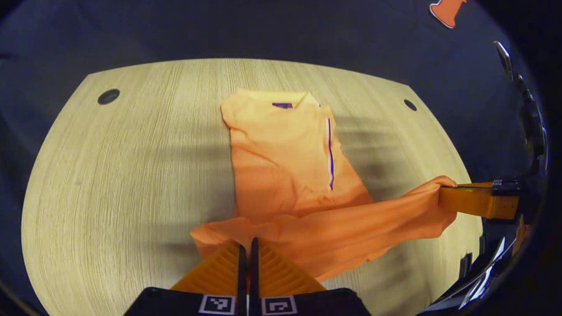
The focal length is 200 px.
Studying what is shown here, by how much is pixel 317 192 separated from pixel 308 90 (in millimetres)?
258

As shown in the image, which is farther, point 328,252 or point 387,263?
point 387,263

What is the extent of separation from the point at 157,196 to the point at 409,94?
0.715 m

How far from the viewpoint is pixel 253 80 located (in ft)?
1.331

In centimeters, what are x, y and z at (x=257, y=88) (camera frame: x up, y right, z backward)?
(16.4, -4.4, -39.1)

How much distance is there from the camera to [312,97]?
1.194ft

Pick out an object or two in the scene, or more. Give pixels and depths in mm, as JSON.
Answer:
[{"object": "tabletop", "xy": [123, 179], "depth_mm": 234}, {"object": "shirt", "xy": [286, 168], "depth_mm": 287}]

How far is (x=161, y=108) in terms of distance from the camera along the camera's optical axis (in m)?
0.334

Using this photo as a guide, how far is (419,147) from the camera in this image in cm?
37.8

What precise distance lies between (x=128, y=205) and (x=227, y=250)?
0.667 ft

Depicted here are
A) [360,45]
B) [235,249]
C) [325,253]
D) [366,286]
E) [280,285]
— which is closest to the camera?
[280,285]

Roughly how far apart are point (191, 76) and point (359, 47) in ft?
1.433

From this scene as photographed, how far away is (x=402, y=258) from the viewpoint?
0.221m

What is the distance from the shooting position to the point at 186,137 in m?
0.303

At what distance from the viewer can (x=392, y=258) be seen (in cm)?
22.1

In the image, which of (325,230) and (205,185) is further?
(205,185)

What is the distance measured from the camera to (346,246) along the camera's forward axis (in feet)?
0.588

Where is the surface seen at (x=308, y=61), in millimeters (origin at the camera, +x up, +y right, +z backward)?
(289, 83, -472)
